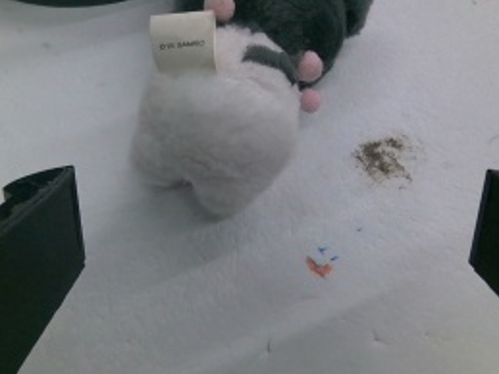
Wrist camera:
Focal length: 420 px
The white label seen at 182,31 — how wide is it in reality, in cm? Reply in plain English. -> A grasp on the white label seen at 182,31 requires a jaw opening of about 1.6 centimeters.
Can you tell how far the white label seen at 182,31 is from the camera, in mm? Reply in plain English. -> Seen from the camera, the white label seen at 182,31 lies at a depth of 110 millimeters.
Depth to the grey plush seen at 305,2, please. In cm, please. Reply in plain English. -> The camera is separated from the grey plush seen at 305,2 by 13.8 centimeters.
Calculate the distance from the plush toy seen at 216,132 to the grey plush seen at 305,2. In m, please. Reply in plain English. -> The segment joining the plush toy seen at 216,132 and the grey plush seen at 305,2 has a length of 0.060 meters.
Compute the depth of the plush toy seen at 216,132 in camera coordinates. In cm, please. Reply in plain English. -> In camera coordinates, the plush toy seen at 216,132 has a depth of 11.0 centimeters.
